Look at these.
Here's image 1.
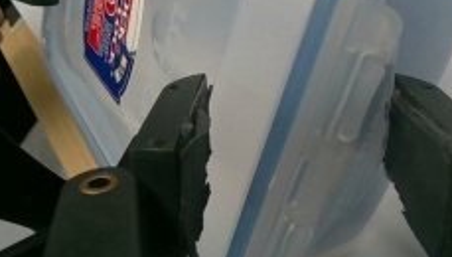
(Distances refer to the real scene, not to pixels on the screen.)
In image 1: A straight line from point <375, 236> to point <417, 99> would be 8.8 cm long.
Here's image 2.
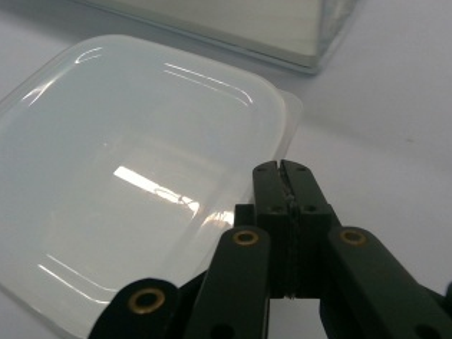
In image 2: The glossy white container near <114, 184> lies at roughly 19.6 cm from the camera.
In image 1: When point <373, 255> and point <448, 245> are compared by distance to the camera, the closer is point <448, 245>.
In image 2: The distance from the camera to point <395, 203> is 15.9 cm.
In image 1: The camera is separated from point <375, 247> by 15.8 cm.
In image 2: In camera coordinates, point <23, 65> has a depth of 26.9 cm.
